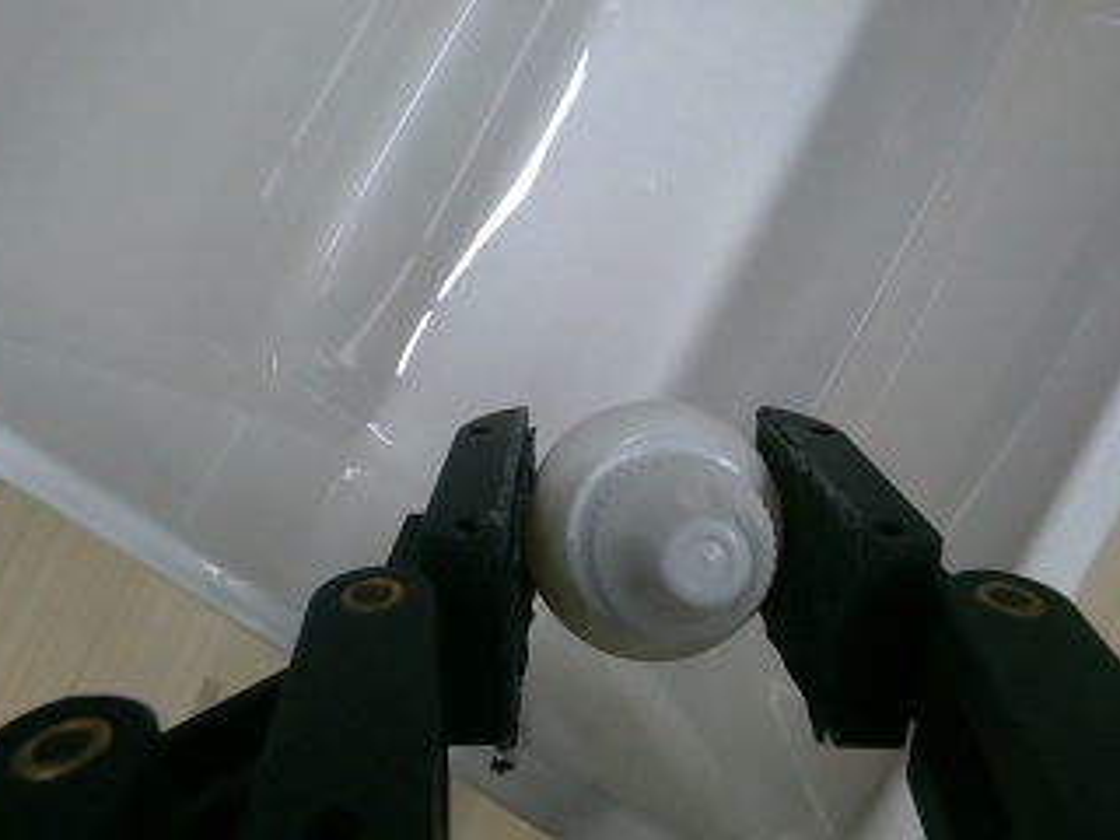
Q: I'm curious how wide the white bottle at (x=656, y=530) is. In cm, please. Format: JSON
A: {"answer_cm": 2.8}
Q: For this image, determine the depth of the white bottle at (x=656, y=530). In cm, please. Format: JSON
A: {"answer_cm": 8.3}
